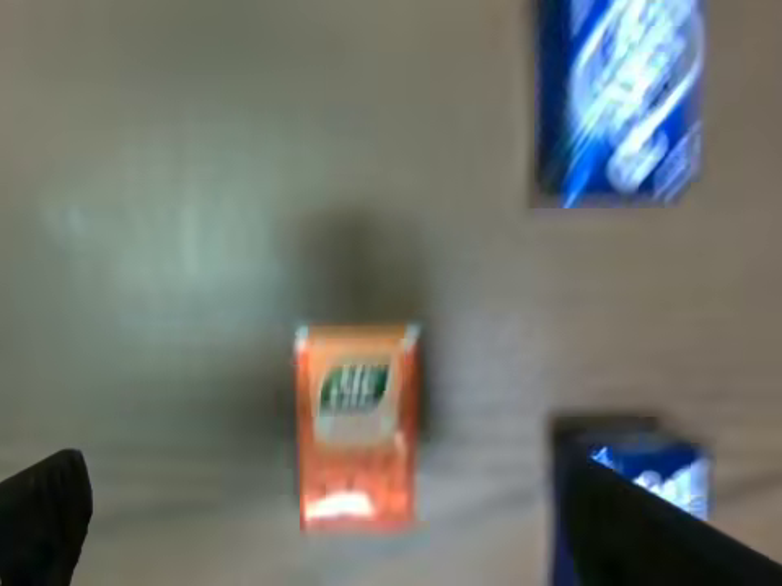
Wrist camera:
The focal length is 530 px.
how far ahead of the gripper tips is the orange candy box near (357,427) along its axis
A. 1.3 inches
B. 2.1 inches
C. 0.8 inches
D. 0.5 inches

B.

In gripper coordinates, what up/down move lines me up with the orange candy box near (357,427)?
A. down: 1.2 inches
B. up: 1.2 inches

A.

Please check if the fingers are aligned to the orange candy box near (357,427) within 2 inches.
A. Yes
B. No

A.

